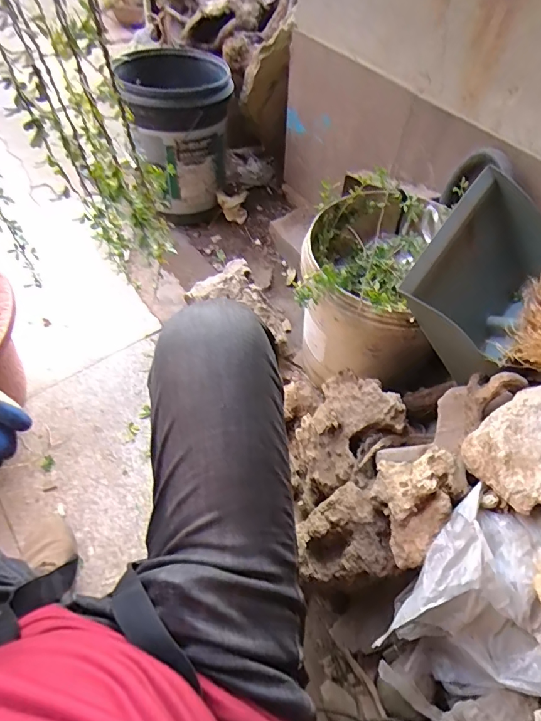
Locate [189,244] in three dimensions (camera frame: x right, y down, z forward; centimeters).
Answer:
(-22.6, -32.6, 121.2)

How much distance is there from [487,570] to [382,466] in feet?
0.537

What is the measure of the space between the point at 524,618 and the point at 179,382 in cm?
45.6

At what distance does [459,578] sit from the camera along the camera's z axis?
0.471 metres

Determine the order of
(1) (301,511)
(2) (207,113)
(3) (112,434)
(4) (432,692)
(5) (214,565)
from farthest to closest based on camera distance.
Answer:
(2) (207,113) > (3) (112,434) > (1) (301,511) > (4) (432,692) > (5) (214,565)

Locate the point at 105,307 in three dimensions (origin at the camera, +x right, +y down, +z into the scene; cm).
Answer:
(-40.2, -12.9, 105.5)

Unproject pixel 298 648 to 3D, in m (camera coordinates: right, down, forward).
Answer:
(0.026, 0.270, 0.406)

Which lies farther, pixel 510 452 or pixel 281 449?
pixel 510 452

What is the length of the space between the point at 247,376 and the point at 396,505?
259 mm

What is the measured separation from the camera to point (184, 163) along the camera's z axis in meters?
1.116

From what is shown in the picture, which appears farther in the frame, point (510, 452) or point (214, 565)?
point (510, 452)

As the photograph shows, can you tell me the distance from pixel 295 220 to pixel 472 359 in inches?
30.92

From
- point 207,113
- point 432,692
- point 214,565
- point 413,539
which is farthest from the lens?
point 207,113

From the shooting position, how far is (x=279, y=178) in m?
1.314

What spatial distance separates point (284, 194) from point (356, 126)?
358 millimetres

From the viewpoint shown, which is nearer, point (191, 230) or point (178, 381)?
point (178, 381)

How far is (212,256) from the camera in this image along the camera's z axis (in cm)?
122.3

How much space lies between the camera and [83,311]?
1.051 m

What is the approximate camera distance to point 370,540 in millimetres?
574

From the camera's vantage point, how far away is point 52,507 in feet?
2.653

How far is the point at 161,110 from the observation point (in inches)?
39.73

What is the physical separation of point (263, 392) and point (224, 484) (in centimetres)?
9.6

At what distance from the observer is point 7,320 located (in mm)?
728
